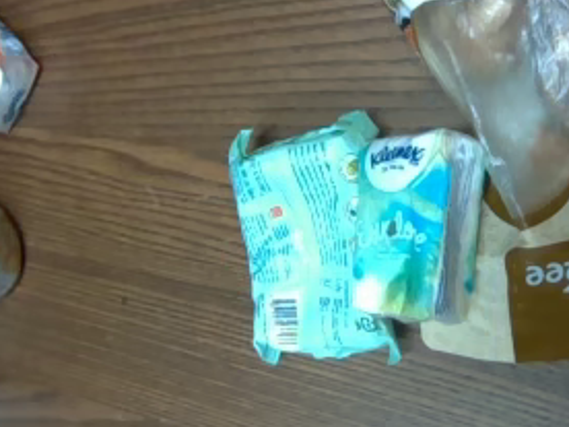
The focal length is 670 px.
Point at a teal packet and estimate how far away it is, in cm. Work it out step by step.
Pixel: (293, 178)
Opposite edges: (301, 136), (324, 358)
Apparent size = sqrt((324 - 301)^2 + (358 - 136)^2) = 223 px
Real size: about 10.8 cm
Depth = focal length * real size / apparent size = 670 * 10.8 / 223 = 32.4 cm
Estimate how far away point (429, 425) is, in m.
0.337
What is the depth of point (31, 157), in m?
0.405
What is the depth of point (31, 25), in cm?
38.7
